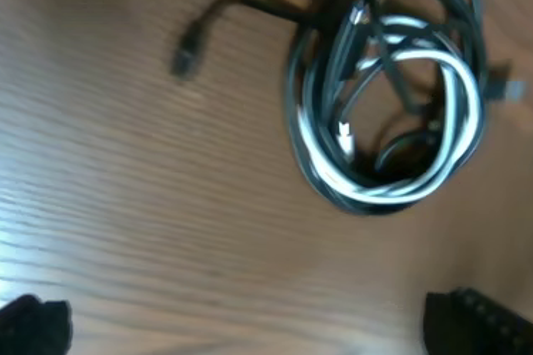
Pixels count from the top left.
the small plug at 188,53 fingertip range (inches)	5.1
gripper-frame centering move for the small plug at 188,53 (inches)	1.0 left, 1.0 up
